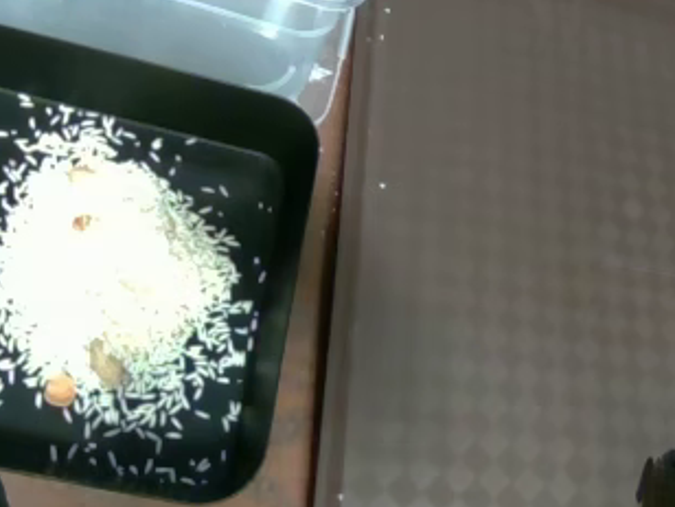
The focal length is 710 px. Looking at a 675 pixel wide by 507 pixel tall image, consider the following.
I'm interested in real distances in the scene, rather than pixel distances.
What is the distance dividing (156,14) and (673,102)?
1.074ft

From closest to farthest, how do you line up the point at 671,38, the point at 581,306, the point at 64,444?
the point at 64,444, the point at 581,306, the point at 671,38

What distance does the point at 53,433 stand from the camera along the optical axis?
29.9 centimetres

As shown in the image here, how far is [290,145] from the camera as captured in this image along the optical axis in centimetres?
35.9

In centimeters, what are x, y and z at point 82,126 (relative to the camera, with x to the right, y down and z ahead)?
(-12.8, -6.4, 35.1)

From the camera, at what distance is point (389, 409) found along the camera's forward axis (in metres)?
0.339

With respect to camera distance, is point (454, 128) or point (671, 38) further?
point (671, 38)

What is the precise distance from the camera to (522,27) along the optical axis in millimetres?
448

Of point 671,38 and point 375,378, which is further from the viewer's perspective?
point 671,38

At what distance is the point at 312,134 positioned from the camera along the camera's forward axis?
34.0cm

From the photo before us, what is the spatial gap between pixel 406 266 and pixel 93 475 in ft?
0.582

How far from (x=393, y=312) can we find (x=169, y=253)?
0.371ft

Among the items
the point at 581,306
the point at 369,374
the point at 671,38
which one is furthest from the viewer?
the point at 671,38

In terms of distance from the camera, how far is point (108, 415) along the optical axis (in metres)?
0.307

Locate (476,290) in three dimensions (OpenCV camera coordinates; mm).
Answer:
(72, 19, 373)

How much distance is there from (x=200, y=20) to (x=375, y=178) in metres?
0.122

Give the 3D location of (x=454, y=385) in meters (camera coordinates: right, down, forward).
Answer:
(0.057, 0.064, 0.352)

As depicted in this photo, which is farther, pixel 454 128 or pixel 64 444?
pixel 454 128

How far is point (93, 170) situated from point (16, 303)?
7.4cm

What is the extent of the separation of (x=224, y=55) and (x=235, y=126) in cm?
3.5

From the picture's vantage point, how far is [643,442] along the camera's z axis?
36.6cm

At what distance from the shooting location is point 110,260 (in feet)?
1.074

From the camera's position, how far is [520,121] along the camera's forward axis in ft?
1.378
